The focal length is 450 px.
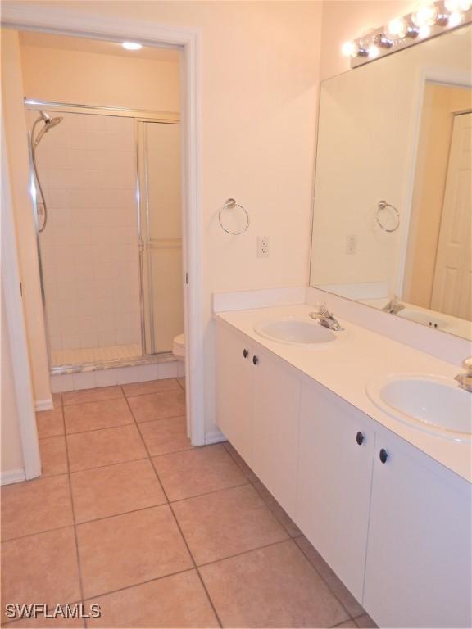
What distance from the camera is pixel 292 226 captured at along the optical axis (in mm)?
2561

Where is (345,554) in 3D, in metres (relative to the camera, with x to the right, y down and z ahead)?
(0.36, 0.80, 1.49)

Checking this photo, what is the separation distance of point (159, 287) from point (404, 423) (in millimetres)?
2869

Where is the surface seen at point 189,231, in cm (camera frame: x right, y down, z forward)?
(-24, -43, 233)

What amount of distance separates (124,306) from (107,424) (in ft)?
4.55

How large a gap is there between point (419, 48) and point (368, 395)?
1.42 metres

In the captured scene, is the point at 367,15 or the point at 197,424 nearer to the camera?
the point at 367,15

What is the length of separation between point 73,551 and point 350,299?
1.71m

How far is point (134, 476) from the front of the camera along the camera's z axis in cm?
235

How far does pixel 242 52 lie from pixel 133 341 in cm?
261

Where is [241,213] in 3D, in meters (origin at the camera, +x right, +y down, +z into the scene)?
(0.03, -0.54, 2.41)

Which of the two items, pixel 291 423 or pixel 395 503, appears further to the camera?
pixel 291 423

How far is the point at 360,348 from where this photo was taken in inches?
75.4

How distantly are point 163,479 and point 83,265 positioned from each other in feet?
7.17

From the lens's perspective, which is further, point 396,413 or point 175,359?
point 175,359

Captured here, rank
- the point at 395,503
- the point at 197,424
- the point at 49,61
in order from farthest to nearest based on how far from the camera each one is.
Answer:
the point at 49,61
the point at 197,424
the point at 395,503

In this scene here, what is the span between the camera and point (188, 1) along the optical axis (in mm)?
2082

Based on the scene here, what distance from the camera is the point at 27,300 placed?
2830 millimetres

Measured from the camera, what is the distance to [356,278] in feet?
7.55

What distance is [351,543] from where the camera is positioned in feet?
4.76

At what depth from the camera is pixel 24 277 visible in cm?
279

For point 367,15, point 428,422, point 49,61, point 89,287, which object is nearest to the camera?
point 428,422

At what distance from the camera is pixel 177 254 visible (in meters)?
3.79
